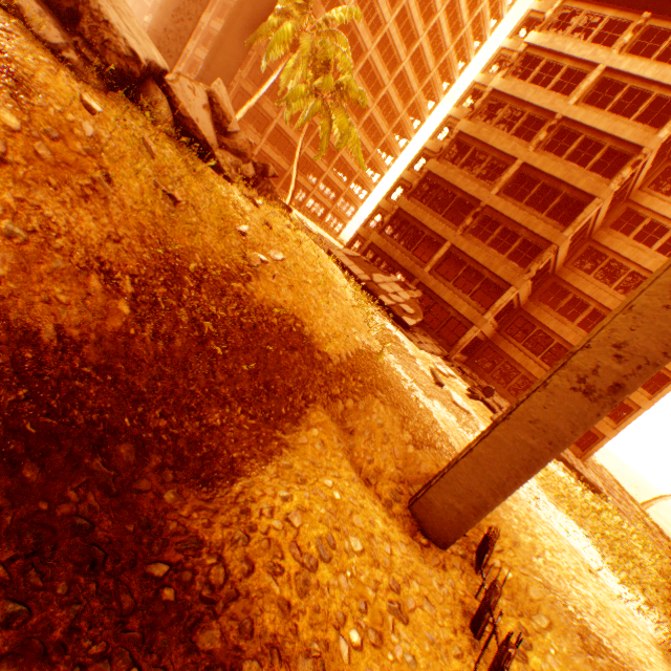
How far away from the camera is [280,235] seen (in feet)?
31.8

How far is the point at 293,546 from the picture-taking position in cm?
483

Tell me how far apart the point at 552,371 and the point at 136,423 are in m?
7.31

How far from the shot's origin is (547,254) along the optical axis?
61.3ft

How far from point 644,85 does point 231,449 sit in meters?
26.4

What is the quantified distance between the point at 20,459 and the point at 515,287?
21224 mm

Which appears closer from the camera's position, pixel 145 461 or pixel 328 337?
pixel 145 461

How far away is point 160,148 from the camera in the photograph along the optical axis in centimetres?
618

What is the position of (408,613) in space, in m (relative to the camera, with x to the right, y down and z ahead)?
(1.18, 4.49, 5.41)

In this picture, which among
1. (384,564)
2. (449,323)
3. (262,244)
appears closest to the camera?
(384,564)

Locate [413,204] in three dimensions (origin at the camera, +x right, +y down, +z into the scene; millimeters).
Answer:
(5380, -8991, 23109)

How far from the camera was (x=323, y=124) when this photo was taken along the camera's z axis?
60.8 ft

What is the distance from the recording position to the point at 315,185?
43.9m

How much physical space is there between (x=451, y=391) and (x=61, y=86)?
13.8 metres

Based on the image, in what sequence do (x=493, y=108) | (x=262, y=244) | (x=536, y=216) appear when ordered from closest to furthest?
(x=262, y=244) < (x=536, y=216) < (x=493, y=108)

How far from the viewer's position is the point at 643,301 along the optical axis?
598 centimetres

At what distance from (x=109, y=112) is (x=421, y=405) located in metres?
10.2

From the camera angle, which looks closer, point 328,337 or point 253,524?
point 253,524

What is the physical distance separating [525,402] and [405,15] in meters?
48.7

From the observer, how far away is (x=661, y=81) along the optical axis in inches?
675

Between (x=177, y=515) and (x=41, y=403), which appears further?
(x=177, y=515)

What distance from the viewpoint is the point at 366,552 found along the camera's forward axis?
5742 millimetres

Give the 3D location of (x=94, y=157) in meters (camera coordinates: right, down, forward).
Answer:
(-3.53, -2.60, 4.92)
